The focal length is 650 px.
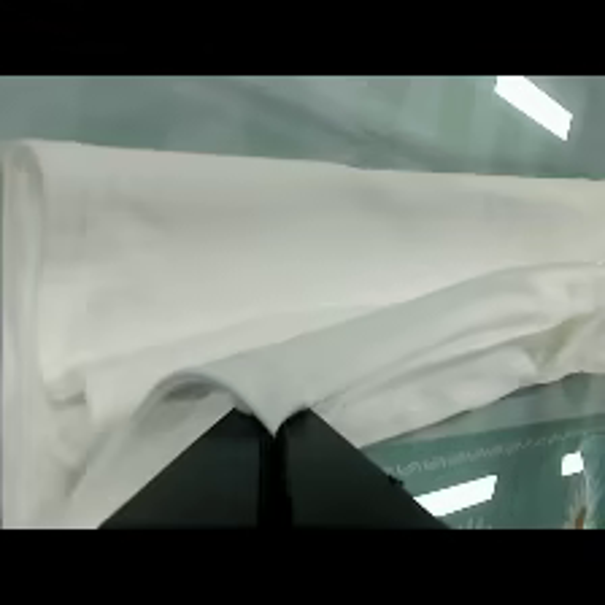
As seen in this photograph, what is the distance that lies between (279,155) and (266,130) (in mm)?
14

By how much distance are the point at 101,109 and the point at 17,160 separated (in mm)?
38

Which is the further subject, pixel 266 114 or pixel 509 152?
pixel 509 152

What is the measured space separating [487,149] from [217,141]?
0.246 meters

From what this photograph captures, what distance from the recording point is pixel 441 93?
396 millimetres

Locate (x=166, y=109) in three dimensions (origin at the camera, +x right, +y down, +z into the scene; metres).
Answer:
(-0.045, -0.080, 0.254)

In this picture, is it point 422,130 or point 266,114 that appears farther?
point 422,130

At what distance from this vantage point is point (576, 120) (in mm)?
557

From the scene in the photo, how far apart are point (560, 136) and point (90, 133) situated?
435mm

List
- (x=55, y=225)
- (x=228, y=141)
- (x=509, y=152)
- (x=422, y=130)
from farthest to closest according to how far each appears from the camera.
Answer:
(x=509, y=152)
(x=422, y=130)
(x=228, y=141)
(x=55, y=225)

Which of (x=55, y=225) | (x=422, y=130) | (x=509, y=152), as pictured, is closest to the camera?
(x=55, y=225)

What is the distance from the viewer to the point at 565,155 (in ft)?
1.811

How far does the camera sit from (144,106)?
24.7 centimetres

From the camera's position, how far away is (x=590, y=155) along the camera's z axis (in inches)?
23.38

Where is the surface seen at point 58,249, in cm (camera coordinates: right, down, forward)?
(-7.7, -2.2, 22.4)

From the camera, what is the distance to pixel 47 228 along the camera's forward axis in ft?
0.725

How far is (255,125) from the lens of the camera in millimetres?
289

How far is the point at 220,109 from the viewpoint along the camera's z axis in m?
0.274

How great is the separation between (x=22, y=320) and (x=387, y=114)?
232 mm

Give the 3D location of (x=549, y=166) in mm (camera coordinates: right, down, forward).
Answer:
(220, -121, 531)

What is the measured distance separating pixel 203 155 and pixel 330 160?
0.293 ft

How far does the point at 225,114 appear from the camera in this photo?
276mm

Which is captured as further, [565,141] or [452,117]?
[565,141]
